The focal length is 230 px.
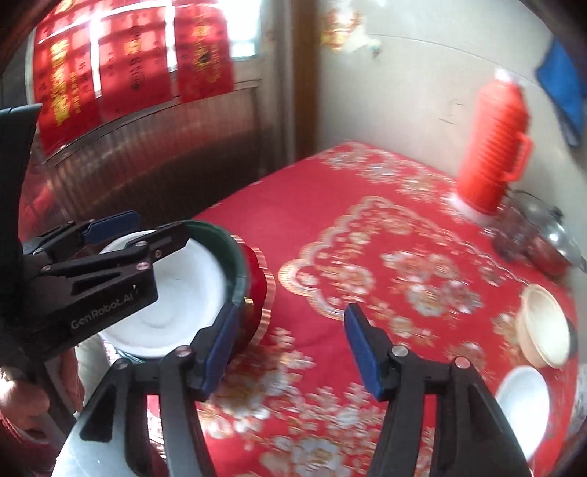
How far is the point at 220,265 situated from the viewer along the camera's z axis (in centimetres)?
23.0

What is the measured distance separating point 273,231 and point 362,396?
264mm

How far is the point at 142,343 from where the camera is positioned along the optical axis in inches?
7.09

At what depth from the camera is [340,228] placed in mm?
358

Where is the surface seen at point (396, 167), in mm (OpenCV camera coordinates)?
(282, -216, 534)

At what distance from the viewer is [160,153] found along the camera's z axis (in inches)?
18.09

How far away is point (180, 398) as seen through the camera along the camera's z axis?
0.171ft

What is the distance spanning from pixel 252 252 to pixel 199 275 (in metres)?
0.065

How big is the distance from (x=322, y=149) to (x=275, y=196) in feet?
1.623

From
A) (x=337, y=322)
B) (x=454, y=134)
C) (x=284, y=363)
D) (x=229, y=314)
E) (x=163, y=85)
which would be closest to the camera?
(x=229, y=314)

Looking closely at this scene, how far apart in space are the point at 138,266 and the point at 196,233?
16.8 centimetres

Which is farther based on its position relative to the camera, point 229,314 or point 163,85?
point 163,85

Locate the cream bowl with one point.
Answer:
(543, 326)

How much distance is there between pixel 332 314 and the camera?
250mm

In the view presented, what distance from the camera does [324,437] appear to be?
15.2 cm

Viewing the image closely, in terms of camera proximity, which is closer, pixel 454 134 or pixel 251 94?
pixel 454 134

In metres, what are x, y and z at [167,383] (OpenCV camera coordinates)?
(-0.041, 0.045, 0.057)

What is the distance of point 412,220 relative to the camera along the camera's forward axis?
0.370m
